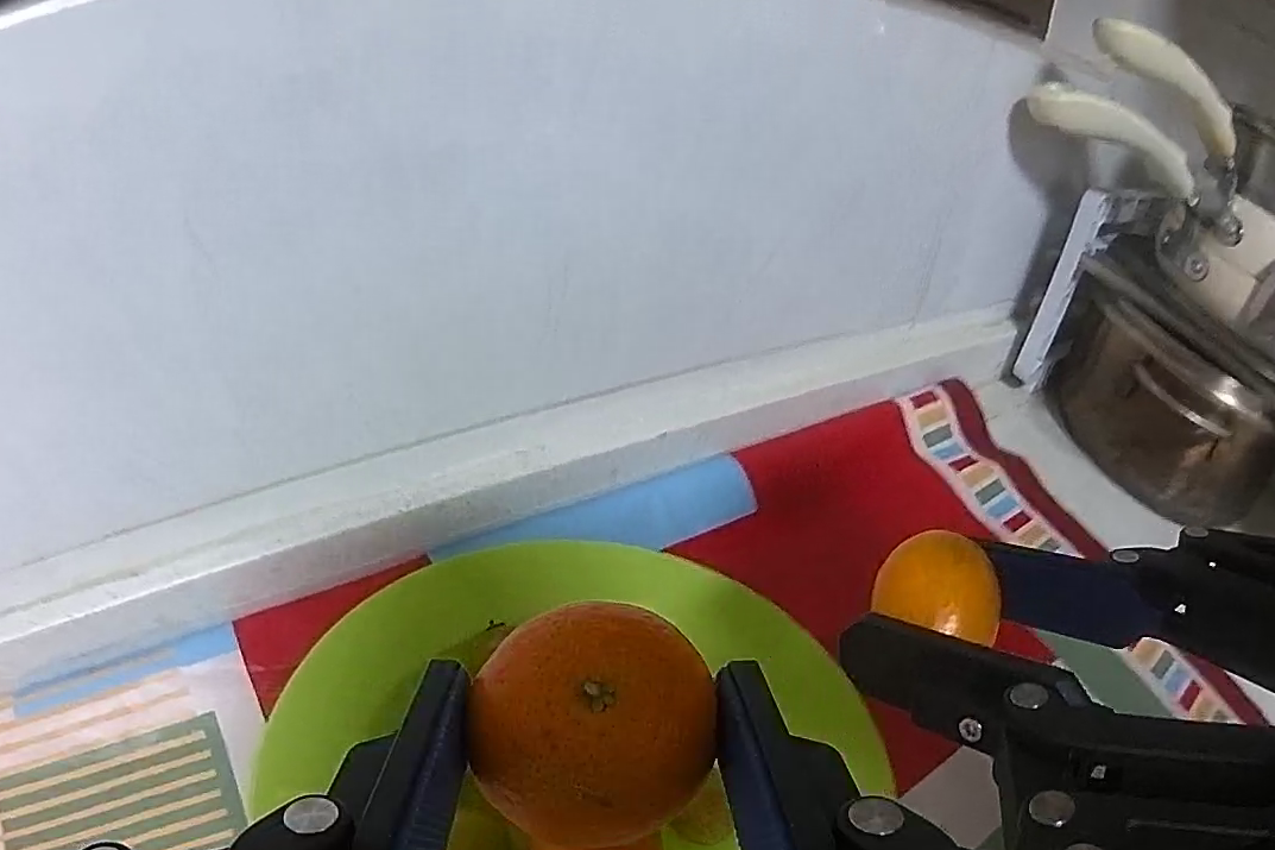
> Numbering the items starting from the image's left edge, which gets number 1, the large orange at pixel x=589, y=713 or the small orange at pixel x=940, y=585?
the large orange
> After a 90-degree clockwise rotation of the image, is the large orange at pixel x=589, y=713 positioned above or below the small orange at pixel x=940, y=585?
above
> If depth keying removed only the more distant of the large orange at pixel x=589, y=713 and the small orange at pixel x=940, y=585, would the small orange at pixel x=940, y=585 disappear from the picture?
yes
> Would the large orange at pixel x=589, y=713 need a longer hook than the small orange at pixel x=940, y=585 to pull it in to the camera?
no
